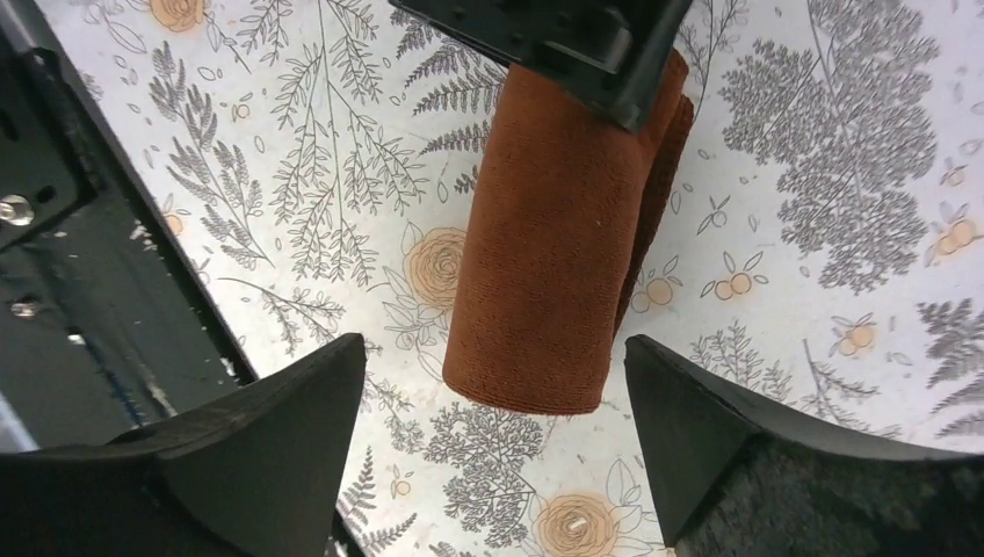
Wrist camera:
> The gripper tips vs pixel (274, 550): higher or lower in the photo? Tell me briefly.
In the photo, the gripper tips appear higher than pixel (274, 550).
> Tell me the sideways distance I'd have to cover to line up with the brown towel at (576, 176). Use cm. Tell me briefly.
2.7 cm right, approximately.
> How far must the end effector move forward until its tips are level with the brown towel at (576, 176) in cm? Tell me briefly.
Roughly 5.3 cm.
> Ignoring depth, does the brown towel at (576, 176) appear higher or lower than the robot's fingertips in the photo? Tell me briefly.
In the photo, the brown towel at (576, 176) appears higher than the robot's fingertips.
